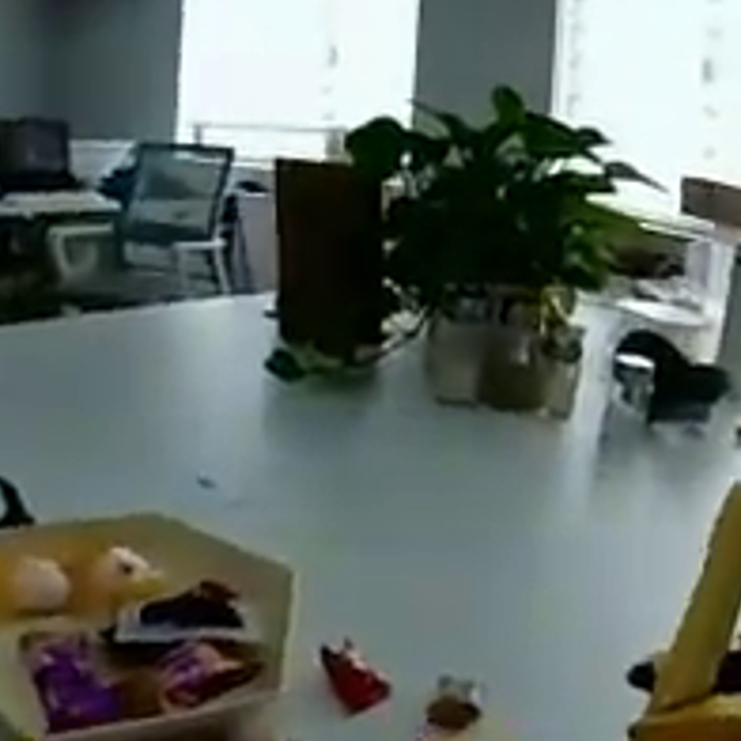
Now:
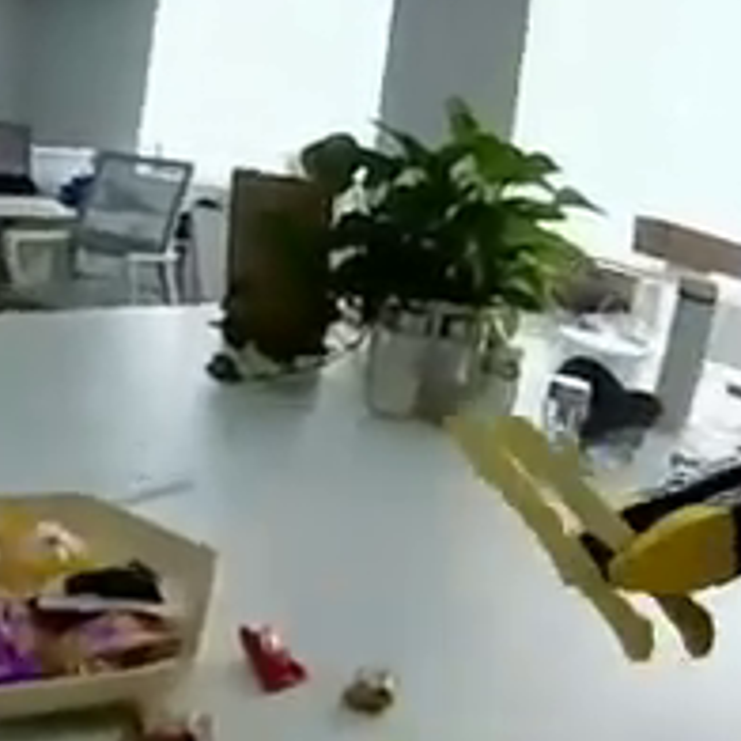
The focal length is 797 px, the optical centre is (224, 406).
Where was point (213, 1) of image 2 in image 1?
out of view
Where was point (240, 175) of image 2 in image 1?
[283, 165]
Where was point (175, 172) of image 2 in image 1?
[216, 156]
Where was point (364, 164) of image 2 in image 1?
[409, 147]
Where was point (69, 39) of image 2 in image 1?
[98, 32]
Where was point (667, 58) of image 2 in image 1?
[700, 15]
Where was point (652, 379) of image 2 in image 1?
[713, 349]
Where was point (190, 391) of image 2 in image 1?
[252, 393]
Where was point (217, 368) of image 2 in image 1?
[276, 365]
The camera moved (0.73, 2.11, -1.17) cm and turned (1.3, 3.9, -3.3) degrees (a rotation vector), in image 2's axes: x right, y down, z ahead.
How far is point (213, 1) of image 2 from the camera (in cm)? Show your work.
In image 1: out of view, so can't triangulate
Depth by eye ≈ 368.7 cm
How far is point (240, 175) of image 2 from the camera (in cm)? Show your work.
In image 1: (283, 165)
Lens distortion: too large to triangulate
Depth by eye ≈ 118.1 cm
